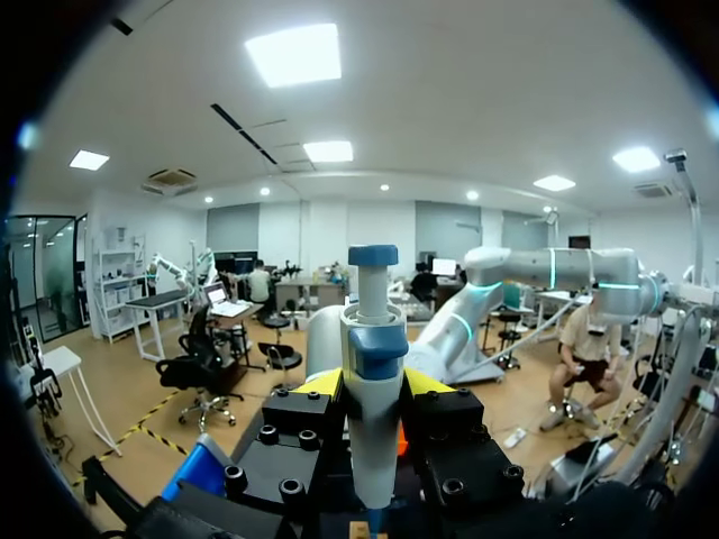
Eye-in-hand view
Q1. Work out how far pixel (511, 253) is from the camera's viewpoint. Tell me briefly.
A1. Close to 1.7 ft.

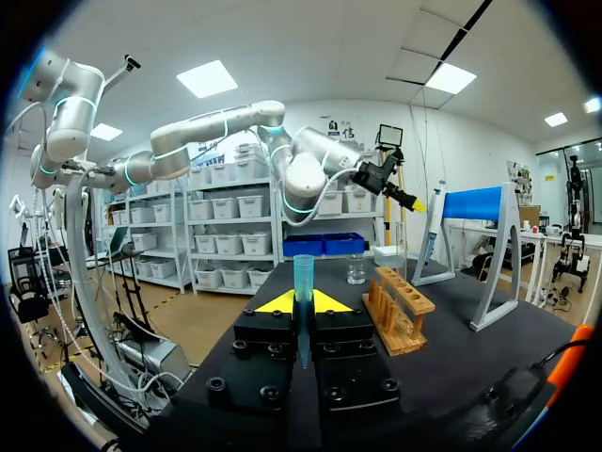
Q2. Work out how far pixel (327, 212) is from the camera's viewpoint. Tell me briefly.
A2. Close to 6.6 ft.

